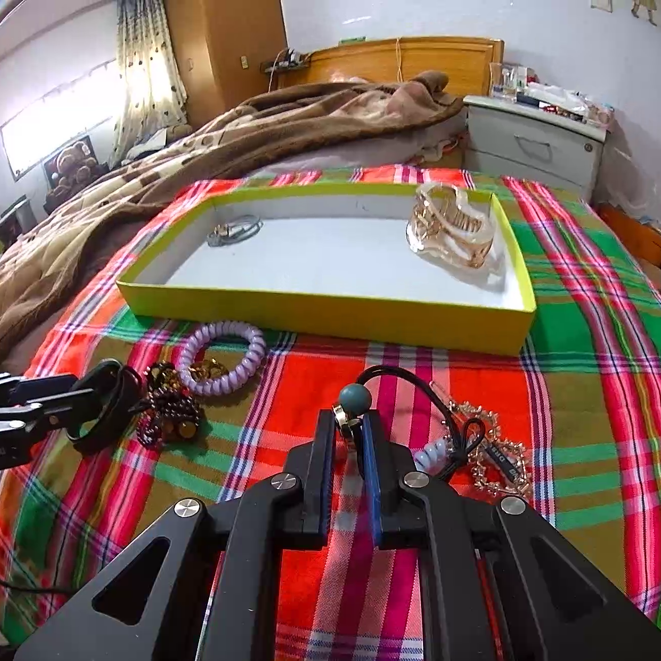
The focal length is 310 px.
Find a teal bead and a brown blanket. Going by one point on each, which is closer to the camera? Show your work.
Teal bead: pixel (354, 398), depth ≈ 12.0 cm
Brown blanket: pixel (295, 122), depth ≈ 55.3 cm
Comparison: 12.0 < 55.3
Closer: teal bead
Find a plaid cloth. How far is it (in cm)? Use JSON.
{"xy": [606, 393], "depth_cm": 12.5}
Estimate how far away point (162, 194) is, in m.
0.456
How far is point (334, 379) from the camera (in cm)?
15.3
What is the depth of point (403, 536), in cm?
6.5
